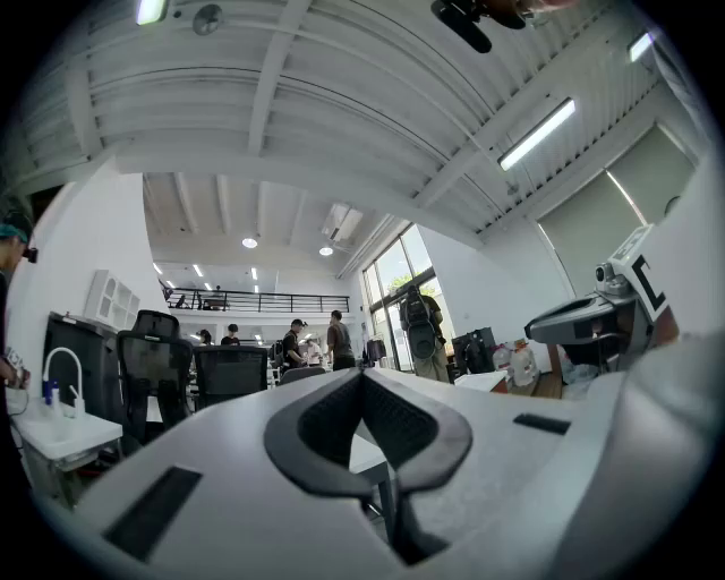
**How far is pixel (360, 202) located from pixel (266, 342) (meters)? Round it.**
6.0 metres

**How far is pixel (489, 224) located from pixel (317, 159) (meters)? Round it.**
3.5 metres

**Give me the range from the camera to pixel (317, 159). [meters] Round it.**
1.4 metres

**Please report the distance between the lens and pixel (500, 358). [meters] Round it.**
2.1 metres

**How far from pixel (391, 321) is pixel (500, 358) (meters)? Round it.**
4.1 metres

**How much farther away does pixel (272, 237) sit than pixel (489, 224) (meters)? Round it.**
3.3 metres

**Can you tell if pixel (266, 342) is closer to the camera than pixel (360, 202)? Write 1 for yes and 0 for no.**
0

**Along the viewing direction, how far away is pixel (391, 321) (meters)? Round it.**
6.0 metres

